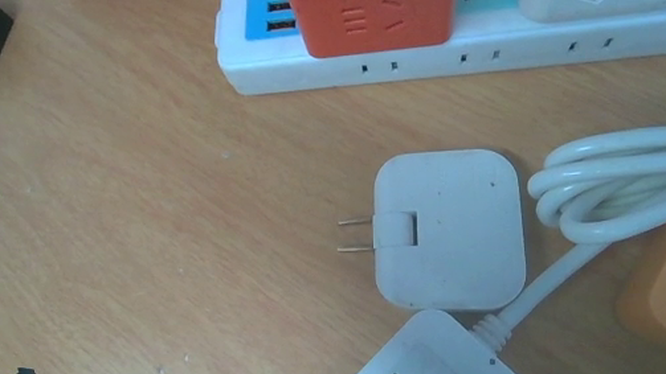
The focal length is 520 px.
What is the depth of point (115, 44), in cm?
29.2
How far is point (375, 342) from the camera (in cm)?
21.7
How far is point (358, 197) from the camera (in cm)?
23.4
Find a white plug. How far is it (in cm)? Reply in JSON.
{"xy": [446, 220], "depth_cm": 20.6}
